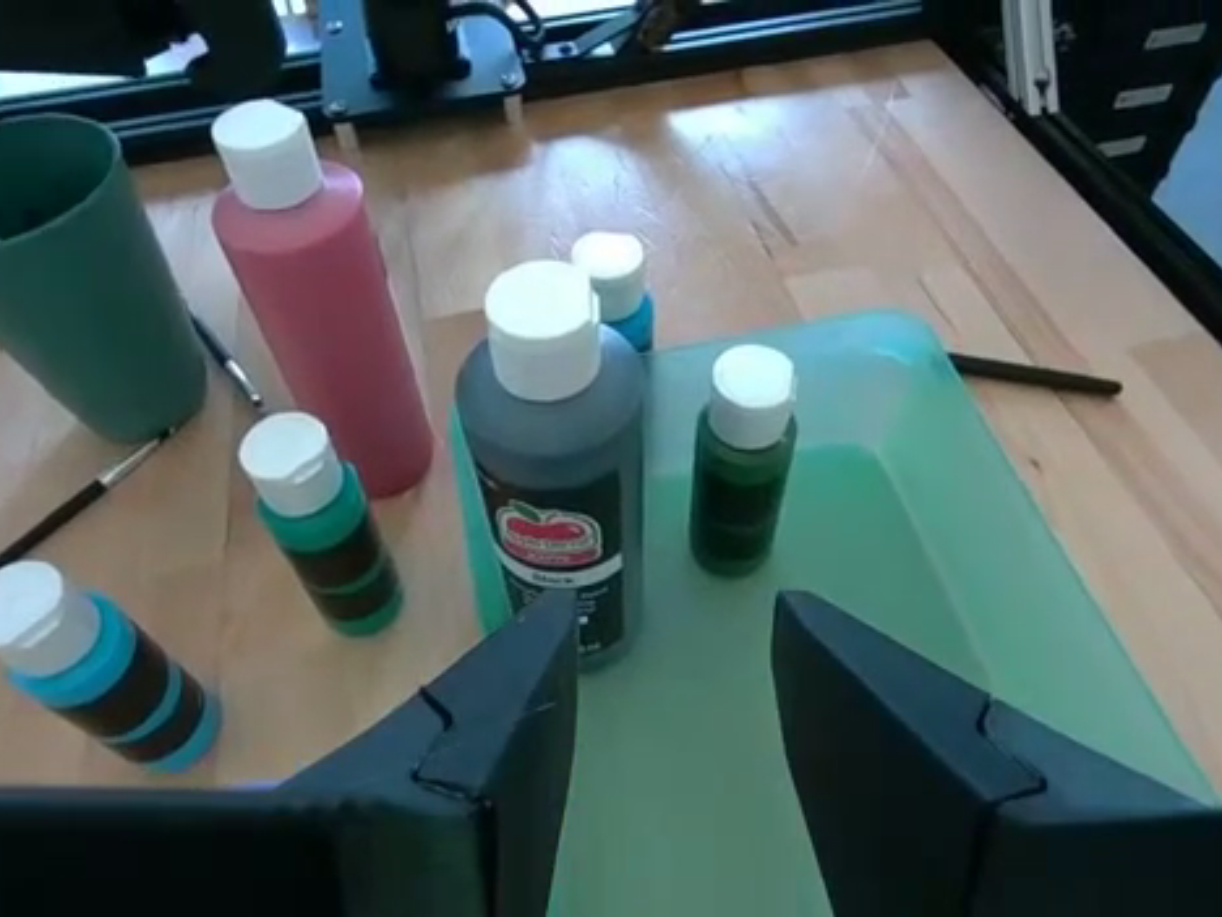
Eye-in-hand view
(1) To find the green bottle @ (748, 421) in the image after spotting the dark grey bottle @ (549, 387), should I look right or left?
Solution: right
(2) To increase the gap between the tall salmon-pink bottle @ (293, 233) and the dark grey bottle @ (549, 387) by moving only the tall salmon-pink bottle @ (293, 233), do I sweep it right or left in the image?
Solution: left
(3) To line the green bottle @ (748, 421) up vertically with the tall salmon-pink bottle @ (293, 233) in the picture, must the green bottle @ (748, 421) slide to the right?
Solution: no
